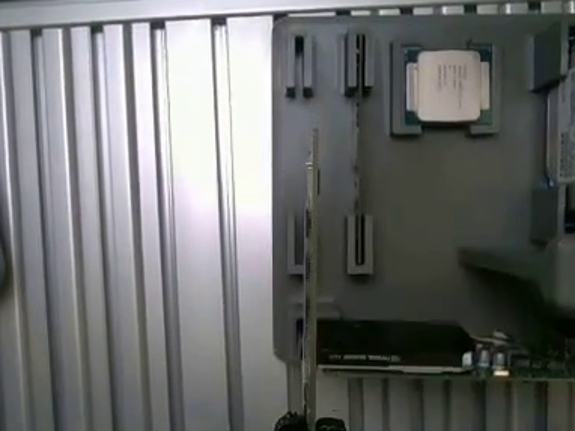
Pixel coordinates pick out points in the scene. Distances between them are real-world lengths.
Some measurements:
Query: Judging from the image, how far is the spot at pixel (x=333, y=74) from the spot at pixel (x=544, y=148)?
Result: The distance is about 13.8 cm.
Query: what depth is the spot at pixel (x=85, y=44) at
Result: Depth: 38.3 cm.
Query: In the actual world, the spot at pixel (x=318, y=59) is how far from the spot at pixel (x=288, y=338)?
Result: Around 17.5 cm, point to point.
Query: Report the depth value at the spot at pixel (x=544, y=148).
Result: The spot at pixel (x=544, y=148) sits about 37.6 cm away.
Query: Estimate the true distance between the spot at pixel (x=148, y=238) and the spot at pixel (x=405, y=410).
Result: Somewhere around 20.1 cm.
